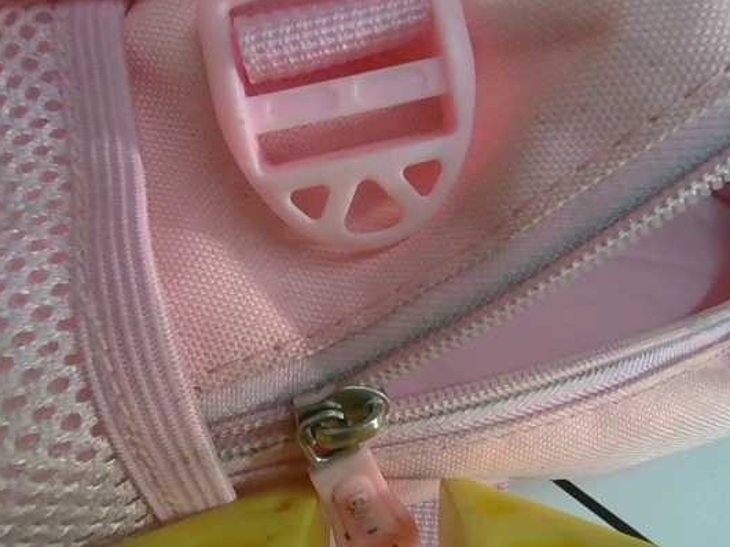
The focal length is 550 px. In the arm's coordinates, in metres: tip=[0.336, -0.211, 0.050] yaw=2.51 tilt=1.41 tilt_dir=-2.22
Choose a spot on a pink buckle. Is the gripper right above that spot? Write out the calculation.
Pink buckle: pixel (336, 106)
Where the gripper would land: (382, 506)
Gap right in the image ~ -0.011 m
Gap up in the image ~ 0.014 m
Image right, in the arm's axes = (cos(yaw), sin(yaw)) = (cos(2.51), sin(2.51)) = (-0.807, 0.590)
Image up, in the arm's axes = (-sin(yaw), cos(yaw)) = (-0.590, -0.807)
Move = gap right * image right + gap up * image up = -0.011 * (-0.807, 0.590) + 0.014 * (-0.590, -0.807) = (0.001, -0.018) m
New position = tip + move = (0.336, -0.211) + (0.001, -0.018) = (0.337, -0.229) m
Length of the move = sqrt(0.001**2 + (-0.018)**2) = 0.018 m
Lined up (within 0.02 m)? 0.018 < 0.02, so yes
